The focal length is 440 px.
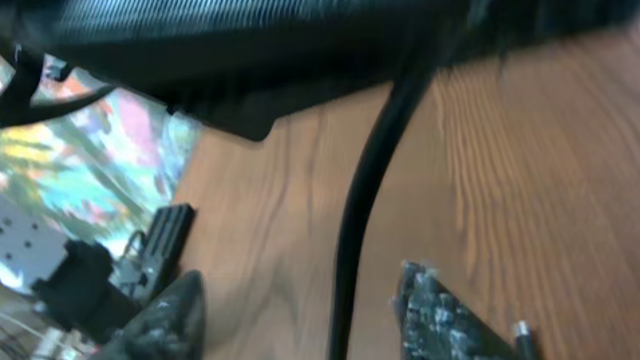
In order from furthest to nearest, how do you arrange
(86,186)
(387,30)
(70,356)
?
(86,186), (70,356), (387,30)

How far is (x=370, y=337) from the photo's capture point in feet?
1.497

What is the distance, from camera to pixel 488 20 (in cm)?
4.8

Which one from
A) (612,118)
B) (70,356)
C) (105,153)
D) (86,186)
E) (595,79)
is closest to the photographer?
(70,356)

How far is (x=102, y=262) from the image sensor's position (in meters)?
0.490

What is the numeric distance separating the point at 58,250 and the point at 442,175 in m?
0.461

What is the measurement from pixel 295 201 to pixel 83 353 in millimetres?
322

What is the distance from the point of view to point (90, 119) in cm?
111.5

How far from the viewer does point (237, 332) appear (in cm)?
51.3

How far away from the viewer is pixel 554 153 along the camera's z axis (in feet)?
1.773

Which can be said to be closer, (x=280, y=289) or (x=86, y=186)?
(x=280, y=289)

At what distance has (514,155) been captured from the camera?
0.558 metres

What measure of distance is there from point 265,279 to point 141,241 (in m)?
0.228

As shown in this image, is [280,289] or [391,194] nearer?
[280,289]

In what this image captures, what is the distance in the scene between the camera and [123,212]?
138.4 cm

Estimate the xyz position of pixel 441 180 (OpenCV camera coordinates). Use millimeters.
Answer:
(154, -1, 568)

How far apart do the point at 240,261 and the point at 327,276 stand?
13.2cm

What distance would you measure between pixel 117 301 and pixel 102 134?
785 millimetres

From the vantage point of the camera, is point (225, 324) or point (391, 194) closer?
point (225, 324)

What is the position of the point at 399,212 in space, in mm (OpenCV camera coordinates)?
(99, 40, 556)

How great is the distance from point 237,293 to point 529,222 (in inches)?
13.77

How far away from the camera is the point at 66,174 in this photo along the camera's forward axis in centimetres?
130.1

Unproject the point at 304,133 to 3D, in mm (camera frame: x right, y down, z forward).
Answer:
(-27, -80, 737)
